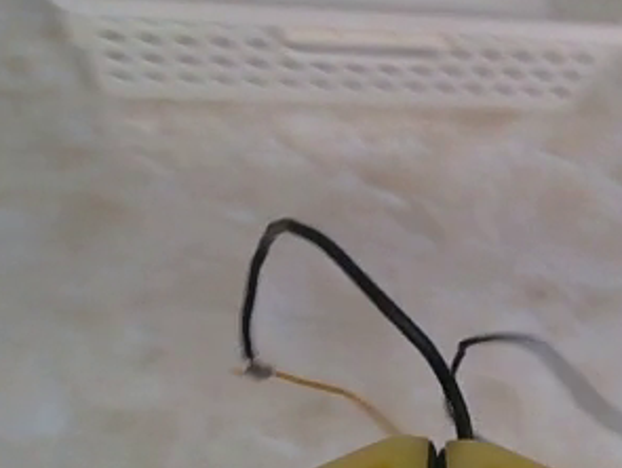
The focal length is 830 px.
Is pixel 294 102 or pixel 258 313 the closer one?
pixel 258 313

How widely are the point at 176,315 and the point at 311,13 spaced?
13.7 cm

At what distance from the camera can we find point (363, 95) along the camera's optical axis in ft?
1.302

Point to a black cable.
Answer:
(367, 283)

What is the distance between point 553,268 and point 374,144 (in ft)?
0.343

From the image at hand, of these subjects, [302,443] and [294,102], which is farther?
[294,102]

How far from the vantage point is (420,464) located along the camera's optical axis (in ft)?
0.276

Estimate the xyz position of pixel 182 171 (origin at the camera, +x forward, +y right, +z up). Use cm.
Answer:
(38.9, -5.7, 2.9)

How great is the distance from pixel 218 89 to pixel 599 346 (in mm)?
211

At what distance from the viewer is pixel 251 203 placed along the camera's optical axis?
38.4 cm

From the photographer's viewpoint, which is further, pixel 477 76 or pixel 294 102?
pixel 294 102

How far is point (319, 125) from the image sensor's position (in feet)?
1.324

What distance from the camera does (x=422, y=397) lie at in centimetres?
35.2

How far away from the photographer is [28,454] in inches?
13.16

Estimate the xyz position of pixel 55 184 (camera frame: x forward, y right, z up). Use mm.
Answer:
(382, -110, 22)

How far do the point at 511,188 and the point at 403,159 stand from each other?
0.179ft

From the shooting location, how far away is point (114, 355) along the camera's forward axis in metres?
0.352

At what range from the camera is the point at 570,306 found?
37.4 cm
